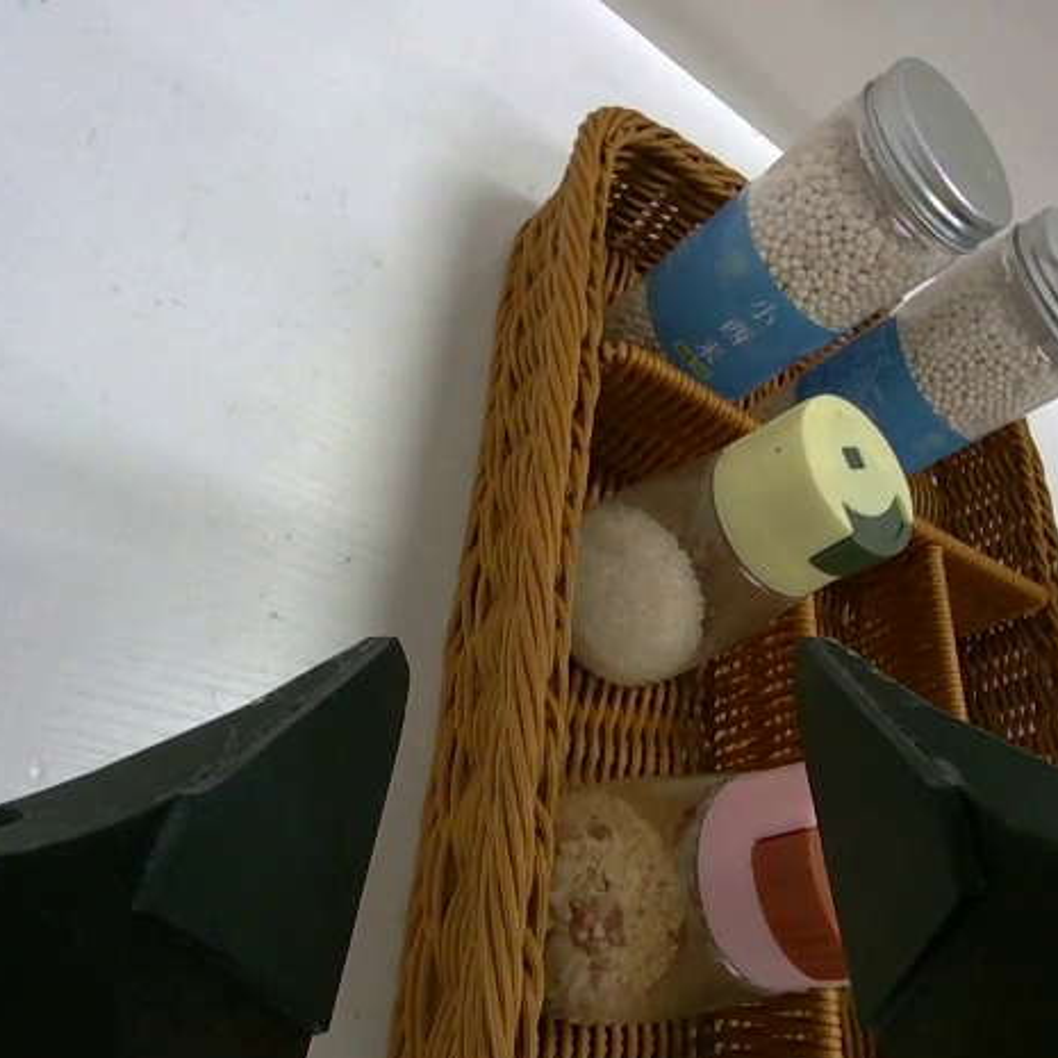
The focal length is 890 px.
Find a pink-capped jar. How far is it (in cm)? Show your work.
Location: (690, 881)
Edge pixels: (673, 779), (698, 1010)
Size in the image = √((698 - 673)² + (1010 - 779)²) = 232 px
True size ≈ 5.2 cm
Distance = focal length × true size / size in the image = 890 × 5.2 / 232 = 19.9 cm
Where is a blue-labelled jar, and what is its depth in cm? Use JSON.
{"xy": [893, 192], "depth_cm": 24.8}
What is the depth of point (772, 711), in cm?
29.2
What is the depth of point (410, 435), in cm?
29.3
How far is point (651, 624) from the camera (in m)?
0.265
